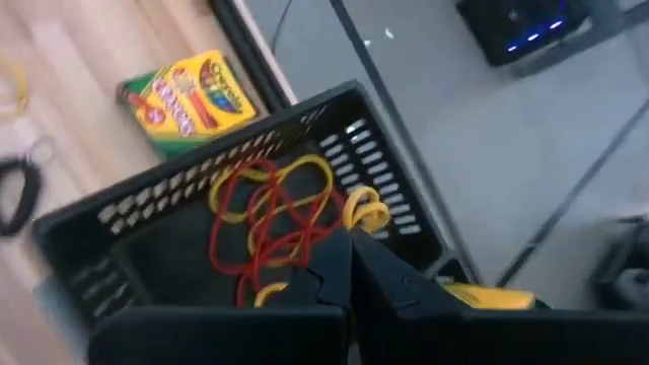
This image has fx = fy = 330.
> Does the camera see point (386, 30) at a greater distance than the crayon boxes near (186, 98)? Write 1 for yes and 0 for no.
1
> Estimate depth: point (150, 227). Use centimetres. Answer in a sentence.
It's 16.2 centimeters away.
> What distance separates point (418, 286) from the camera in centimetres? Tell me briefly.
About 6.7 centimeters from the camera.
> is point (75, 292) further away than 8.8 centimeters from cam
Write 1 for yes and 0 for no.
1
